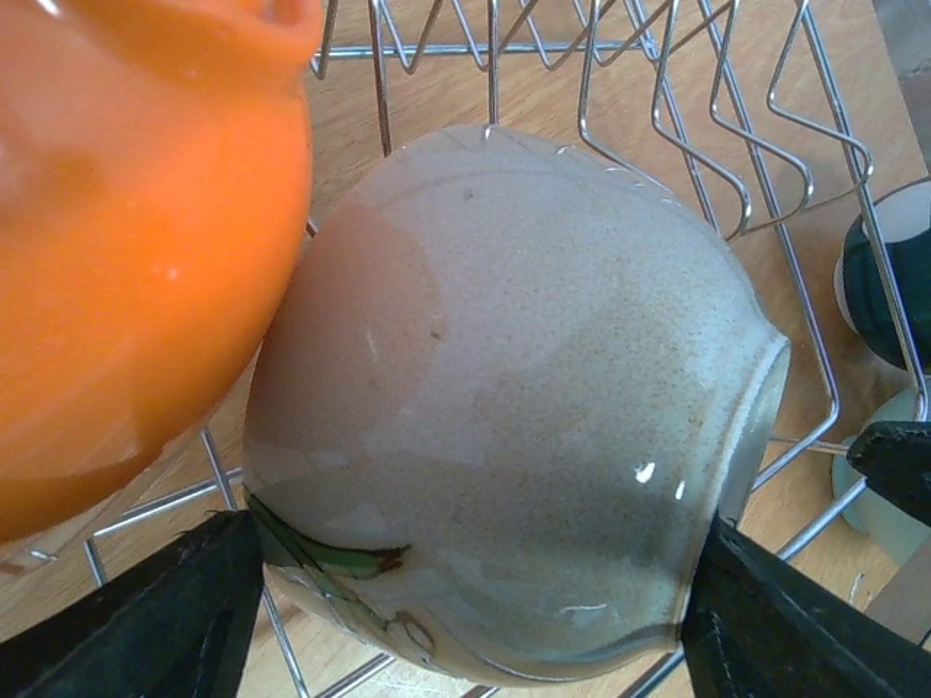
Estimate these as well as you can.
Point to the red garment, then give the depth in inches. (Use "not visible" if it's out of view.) not visible
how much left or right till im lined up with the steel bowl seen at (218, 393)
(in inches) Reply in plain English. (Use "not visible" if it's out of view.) not visible
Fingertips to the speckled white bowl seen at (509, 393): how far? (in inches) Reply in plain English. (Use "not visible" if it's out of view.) The gap between the jaw tips and the speckled white bowl seen at (509, 393) is about 1.3 inches.
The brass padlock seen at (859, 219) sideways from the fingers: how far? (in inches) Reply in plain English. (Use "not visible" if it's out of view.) not visible
